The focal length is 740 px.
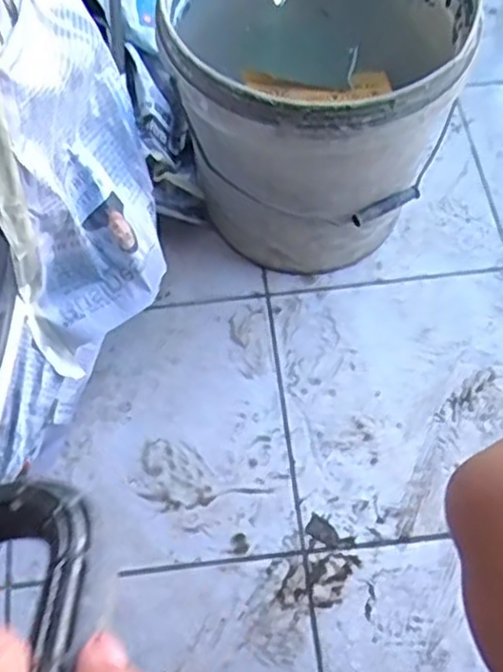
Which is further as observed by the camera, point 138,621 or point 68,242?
point 138,621

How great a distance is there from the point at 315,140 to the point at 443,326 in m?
0.329

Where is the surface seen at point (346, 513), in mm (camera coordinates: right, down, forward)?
(98, 183, 771)

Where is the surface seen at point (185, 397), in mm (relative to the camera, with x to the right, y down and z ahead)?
(-73, 68, 821)

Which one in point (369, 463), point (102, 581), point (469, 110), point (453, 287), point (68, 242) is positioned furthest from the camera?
point (469, 110)

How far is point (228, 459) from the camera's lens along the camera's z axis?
796 mm

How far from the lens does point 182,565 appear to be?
75.0 centimetres

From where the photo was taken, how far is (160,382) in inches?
32.57

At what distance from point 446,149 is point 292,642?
24.35 inches

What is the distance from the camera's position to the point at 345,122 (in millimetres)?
604

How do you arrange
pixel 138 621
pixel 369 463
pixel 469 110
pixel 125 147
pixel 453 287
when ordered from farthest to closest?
pixel 469 110, pixel 453 287, pixel 369 463, pixel 138 621, pixel 125 147

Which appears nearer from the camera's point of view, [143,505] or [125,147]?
[125,147]

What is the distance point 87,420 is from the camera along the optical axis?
2.665 ft

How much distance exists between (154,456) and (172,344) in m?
0.132

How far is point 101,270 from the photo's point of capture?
0.601 metres

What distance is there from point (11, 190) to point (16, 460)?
8.24 inches

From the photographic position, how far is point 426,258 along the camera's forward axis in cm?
88.7

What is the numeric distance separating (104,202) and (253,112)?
0.148 m

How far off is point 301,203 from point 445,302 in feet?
0.815

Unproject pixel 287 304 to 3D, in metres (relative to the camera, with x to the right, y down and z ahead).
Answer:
(0.043, -0.038, 0.873)

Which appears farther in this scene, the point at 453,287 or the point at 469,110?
the point at 469,110

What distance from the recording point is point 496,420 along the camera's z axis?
805 millimetres

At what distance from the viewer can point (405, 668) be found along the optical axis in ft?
2.324
